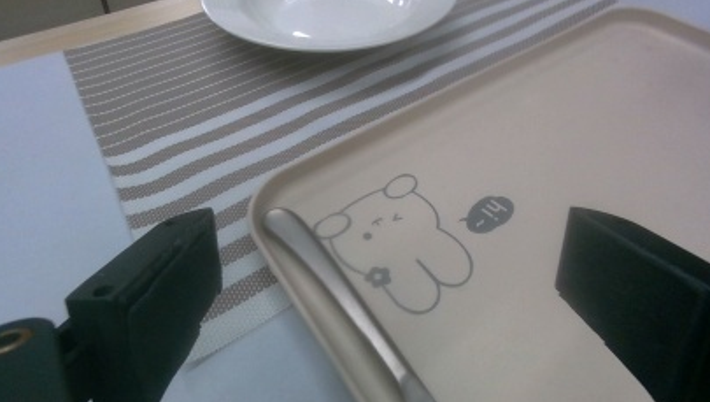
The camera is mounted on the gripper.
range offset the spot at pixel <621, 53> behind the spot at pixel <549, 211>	93 millimetres
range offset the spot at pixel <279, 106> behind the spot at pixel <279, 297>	85 millimetres
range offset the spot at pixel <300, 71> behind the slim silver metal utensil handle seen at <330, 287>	110 millimetres
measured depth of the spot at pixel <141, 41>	321 millimetres
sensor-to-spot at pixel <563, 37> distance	304 millimetres
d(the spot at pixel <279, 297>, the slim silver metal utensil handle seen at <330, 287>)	25 millimetres
